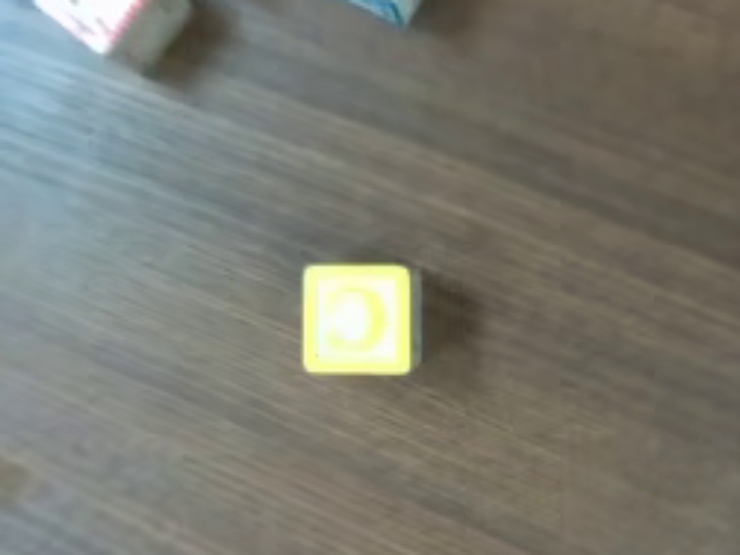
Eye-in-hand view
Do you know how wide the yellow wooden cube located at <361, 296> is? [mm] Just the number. 32
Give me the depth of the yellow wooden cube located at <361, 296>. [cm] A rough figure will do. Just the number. 27
